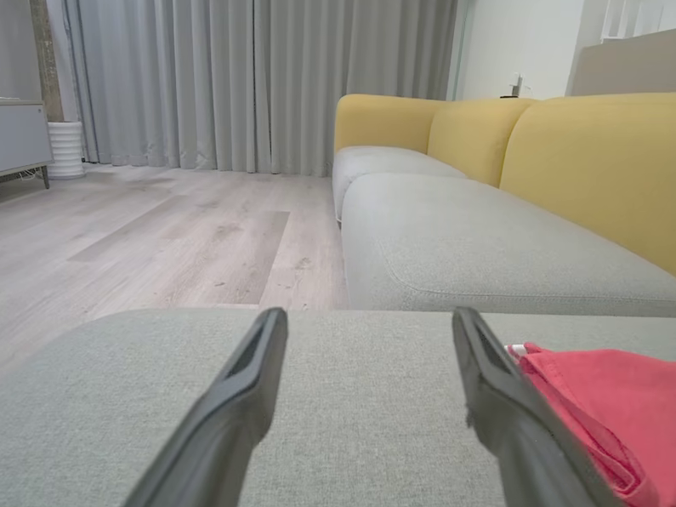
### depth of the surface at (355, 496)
8.3 inches

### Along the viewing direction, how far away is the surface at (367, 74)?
138.2 inches

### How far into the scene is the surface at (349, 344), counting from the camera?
14.5 inches

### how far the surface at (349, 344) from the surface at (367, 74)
138.0 inches

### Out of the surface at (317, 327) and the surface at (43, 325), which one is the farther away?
The surface at (43, 325)

